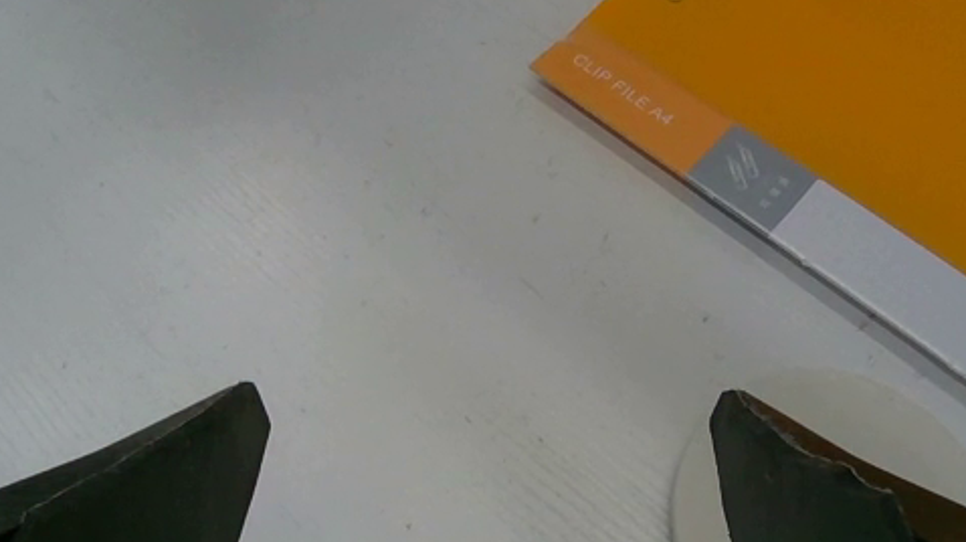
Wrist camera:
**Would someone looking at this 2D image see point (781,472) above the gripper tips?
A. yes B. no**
B

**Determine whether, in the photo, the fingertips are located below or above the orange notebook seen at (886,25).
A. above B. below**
B

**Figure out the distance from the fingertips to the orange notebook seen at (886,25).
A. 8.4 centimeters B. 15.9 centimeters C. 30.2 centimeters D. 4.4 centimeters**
C

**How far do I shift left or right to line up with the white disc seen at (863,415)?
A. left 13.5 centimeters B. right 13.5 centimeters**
B

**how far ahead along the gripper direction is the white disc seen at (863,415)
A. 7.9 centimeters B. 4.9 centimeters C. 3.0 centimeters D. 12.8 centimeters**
A

